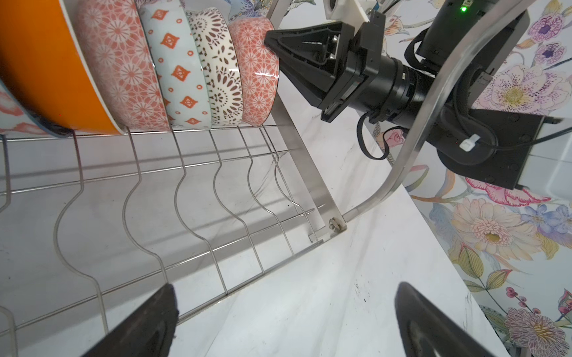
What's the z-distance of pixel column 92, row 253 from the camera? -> Close to 0.192 metres.
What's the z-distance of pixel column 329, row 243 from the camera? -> Close to 0.323 metres.
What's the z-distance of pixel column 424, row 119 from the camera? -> Close to 0.177 metres.
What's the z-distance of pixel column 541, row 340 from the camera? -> Close to 0.439 metres.
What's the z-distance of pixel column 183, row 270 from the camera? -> Close to 0.220 metres.
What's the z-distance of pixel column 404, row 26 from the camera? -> Close to 0.508 metres.
